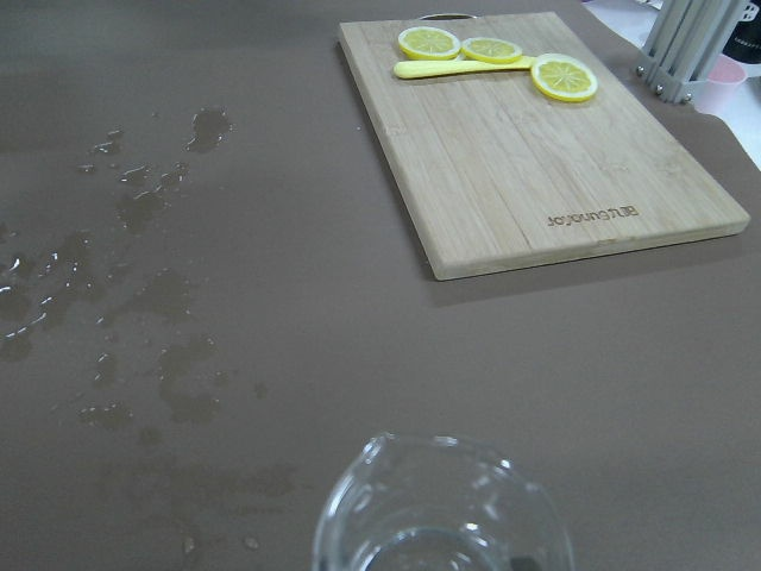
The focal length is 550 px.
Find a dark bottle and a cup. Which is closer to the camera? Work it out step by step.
Dark bottle: pixel (743, 46), depth ≈ 80.1 cm
Cup: pixel (440, 502), depth ≈ 26.0 cm
Comparison: 26.0 < 80.1
Closer: cup
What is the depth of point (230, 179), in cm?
41.1
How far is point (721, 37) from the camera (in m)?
0.464
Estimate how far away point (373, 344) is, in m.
0.325
